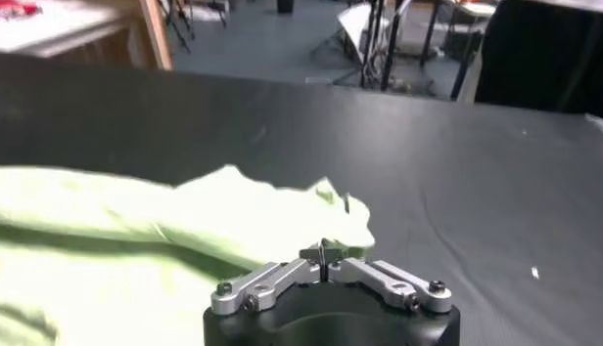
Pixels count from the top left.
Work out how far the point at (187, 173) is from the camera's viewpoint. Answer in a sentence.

The point at (187, 173) is at a depth of 36.6 centimeters.

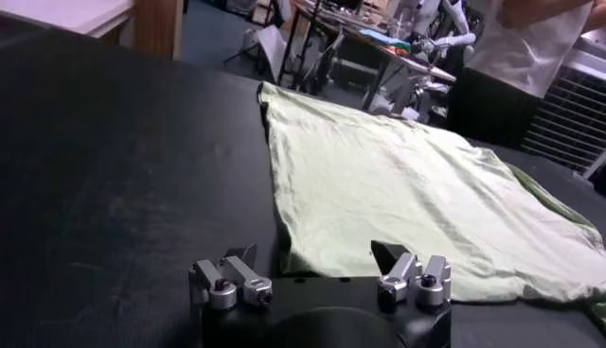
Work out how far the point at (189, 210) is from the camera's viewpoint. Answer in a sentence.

The point at (189, 210) is at a depth of 27.9 centimeters.

